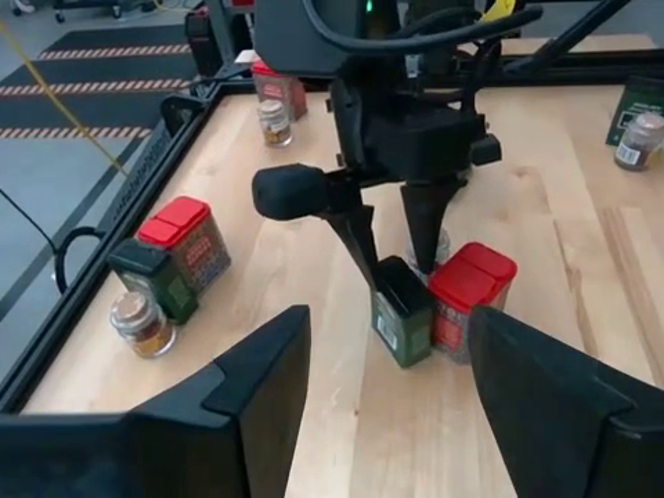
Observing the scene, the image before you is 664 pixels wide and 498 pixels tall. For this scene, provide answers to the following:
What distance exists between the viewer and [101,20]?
385.2 centimetres

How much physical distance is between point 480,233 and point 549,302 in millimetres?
107

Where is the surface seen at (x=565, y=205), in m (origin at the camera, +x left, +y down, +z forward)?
(-0.264, -0.049, 0.498)

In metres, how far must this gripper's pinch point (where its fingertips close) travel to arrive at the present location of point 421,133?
0.171

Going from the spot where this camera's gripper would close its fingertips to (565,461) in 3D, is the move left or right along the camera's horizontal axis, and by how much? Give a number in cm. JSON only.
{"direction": "right", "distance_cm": 2.2}

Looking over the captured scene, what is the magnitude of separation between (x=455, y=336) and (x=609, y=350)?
0.453ft

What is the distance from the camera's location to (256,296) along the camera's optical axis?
462 mm

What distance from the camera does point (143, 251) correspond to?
1.341 feet

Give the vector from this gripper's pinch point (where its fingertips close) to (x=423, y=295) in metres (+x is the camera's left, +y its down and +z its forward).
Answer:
(-0.057, 0.015, 0.229)

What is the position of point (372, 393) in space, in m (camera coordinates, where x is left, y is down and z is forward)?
(-0.034, 0.121, 0.371)

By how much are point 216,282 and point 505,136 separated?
0.424 meters

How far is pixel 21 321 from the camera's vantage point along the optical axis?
1.612 meters

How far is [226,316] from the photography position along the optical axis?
449 millimetres

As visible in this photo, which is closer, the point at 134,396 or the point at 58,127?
the point at 134,396

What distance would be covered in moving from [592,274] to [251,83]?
0.603 meters

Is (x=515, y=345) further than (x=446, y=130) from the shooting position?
No

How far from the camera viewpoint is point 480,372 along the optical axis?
0.096 m

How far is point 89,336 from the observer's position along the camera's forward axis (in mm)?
451

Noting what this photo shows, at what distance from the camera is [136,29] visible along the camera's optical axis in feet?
11.775

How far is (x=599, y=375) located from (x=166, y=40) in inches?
151.58

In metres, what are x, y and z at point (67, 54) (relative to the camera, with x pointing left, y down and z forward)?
(1.966, -1.443, 3.375)

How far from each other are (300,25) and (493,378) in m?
0.206

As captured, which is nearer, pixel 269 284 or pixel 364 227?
pixel 364 227

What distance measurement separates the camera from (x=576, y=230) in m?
0.469

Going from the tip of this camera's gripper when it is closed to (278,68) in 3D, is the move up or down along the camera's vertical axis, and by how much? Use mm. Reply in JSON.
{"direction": "up", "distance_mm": 117}

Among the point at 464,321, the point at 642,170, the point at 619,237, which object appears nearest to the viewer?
the point at 464,321

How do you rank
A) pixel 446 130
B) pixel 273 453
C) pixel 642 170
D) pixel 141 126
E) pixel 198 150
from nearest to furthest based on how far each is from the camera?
1. pixel 273 453
2. pixel 446 130
3. pixel 642 170
4. pixel 198 150
5. pixel 141 126
